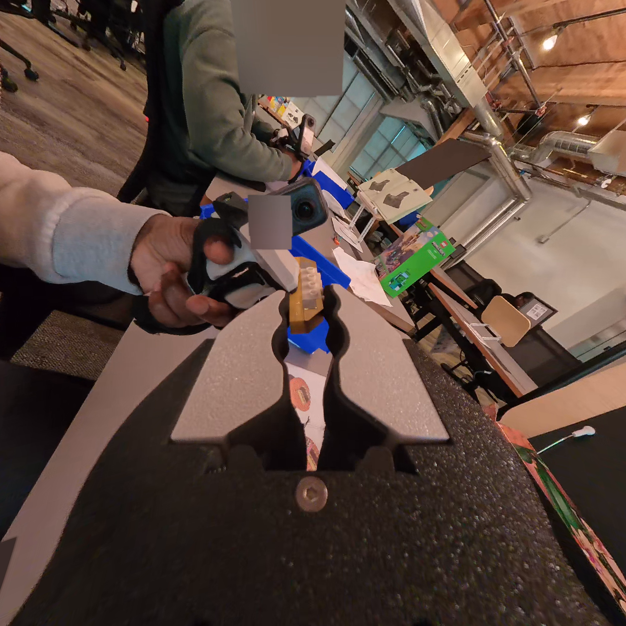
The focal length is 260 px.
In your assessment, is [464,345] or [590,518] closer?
[590,518]

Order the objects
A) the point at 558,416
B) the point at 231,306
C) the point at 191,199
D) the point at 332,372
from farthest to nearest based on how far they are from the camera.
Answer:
the point at 191,199
the point at 558,416
the point at 231,306
the point at 332,372

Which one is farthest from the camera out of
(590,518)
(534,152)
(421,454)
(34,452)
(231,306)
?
(534,152)

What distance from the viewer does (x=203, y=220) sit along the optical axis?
175 mm

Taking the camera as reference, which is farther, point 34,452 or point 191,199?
point 191,199

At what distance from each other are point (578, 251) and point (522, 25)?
10.459 ft

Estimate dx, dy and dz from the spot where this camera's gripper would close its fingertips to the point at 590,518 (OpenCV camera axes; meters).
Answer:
(0.312, 0.240, 0.150)

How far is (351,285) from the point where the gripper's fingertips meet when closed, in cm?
58.9

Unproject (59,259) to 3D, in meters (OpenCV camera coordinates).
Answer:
(-0.202, -0.043, 0.209)

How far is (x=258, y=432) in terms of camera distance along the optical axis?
0.219ft

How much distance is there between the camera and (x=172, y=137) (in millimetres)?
713

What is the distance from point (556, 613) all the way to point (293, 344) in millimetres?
446

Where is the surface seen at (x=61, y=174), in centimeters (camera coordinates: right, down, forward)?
(-132.7, -73.1, 138.4)

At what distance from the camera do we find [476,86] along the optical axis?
151.89 inches

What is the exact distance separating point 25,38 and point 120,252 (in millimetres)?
3693

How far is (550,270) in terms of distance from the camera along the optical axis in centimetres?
433.8

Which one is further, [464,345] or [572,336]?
[572,336]

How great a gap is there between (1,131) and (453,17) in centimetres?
545.0

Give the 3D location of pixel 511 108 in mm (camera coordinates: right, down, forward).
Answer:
(3210, -3305, 4243)

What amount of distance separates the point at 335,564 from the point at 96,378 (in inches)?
43.33

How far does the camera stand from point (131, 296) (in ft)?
1.18

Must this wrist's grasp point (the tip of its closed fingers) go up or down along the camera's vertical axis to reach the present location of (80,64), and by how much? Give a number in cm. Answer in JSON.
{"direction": "up", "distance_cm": 237.9}

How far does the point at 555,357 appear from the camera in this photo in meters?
2.32

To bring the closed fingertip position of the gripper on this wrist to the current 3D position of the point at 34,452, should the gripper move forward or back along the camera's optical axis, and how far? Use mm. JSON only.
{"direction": "forward", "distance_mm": 125}

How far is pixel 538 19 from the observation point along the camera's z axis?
10.417 feet

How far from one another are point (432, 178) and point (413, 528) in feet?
4.00

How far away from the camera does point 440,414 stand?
0.224 feet
